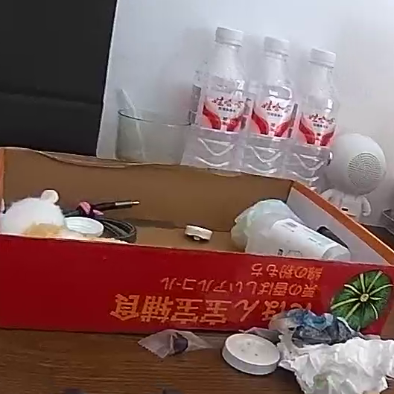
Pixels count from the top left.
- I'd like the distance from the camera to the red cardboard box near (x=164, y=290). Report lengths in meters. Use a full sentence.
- In camera coordinates, the red cardboard box near (x=164, y=290) has a depth of 0.372 meters.
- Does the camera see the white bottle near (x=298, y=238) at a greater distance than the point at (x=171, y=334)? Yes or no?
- Yes.
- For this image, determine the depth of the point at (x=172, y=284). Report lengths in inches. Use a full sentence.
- The range from the camera to the point at (x=172, y=284) is 14.7 inches.
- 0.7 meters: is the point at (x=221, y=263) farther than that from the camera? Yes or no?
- No.
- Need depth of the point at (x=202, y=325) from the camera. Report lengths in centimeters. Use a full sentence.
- The distance from the camera to the point at (x=202, y=325) is 39.3 centimeters.
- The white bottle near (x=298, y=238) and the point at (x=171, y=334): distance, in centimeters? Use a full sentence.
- The segment joining the white bottle near (x=298, y=238) and the point at (x=171, y=334) has a length of 14.4 centimeters.
